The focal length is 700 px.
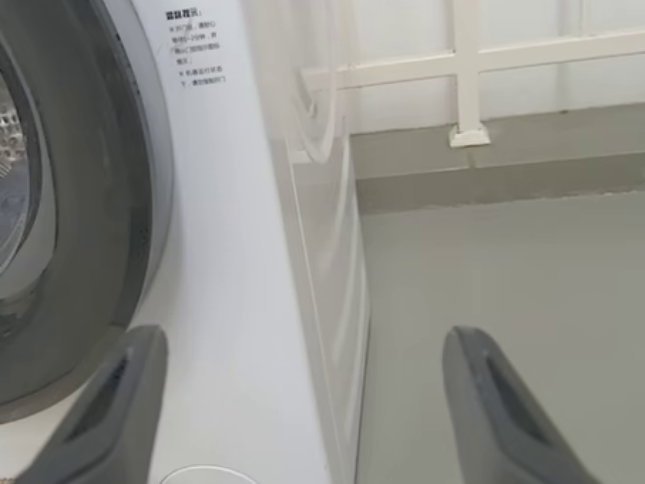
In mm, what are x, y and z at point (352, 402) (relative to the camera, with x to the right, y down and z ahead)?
(28, 151, 664)

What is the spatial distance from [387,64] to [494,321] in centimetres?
43.9

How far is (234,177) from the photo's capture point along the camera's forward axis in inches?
16.90

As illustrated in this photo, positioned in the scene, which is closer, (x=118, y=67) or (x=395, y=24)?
(x=118, y=67)

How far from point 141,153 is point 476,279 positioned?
66.3 cm

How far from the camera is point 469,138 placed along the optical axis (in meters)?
1.110

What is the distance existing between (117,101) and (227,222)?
0.359ft

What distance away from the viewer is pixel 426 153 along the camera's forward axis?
44.92 inches

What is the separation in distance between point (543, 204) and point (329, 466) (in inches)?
28.26

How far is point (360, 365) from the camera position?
2.424 ft

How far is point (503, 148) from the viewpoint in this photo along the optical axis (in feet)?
3.780

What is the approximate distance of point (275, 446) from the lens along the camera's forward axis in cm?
53.2

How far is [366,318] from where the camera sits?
82.0 cm

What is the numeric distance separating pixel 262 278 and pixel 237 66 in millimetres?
141

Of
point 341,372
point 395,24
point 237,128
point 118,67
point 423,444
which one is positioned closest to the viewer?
point 118,67

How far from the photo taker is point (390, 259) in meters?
1.048

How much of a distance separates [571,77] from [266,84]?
88.7cm

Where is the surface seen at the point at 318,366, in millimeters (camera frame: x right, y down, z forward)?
(-3, 93, 522)

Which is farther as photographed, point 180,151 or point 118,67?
point 180,151

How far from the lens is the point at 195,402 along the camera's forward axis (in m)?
0.521

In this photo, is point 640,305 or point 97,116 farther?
point 640,305

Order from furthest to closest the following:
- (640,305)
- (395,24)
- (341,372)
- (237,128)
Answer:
(395,24) > (640,305) > (341,372) > (237,128)

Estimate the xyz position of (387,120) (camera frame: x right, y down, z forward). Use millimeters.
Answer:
(109, -204, 1178)
